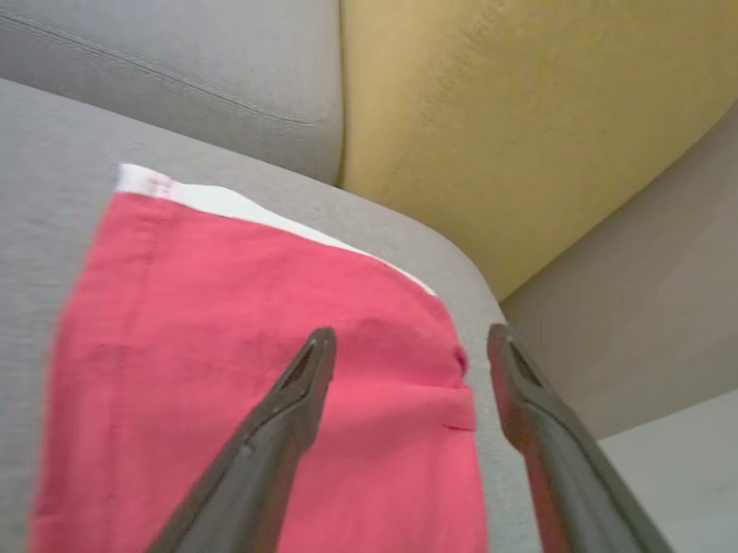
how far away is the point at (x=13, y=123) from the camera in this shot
21.2 cm from the camera.
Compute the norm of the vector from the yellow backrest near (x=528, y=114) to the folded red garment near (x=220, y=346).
Estimated: 32.1 cm.
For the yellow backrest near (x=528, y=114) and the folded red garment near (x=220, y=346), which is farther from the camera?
It would be the yellow backrest.
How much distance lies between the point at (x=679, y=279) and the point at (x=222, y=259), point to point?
About 46.3 cm apart.
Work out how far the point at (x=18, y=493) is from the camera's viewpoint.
The camera is 11.4 cm from the point at (x=18, y=493).
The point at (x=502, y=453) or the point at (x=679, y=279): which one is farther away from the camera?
The point at (x=679, y=279) is further away.
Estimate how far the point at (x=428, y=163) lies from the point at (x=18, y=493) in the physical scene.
Approximately 36.8 cm.
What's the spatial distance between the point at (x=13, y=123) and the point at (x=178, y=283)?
My estimate is 12.9 cm.
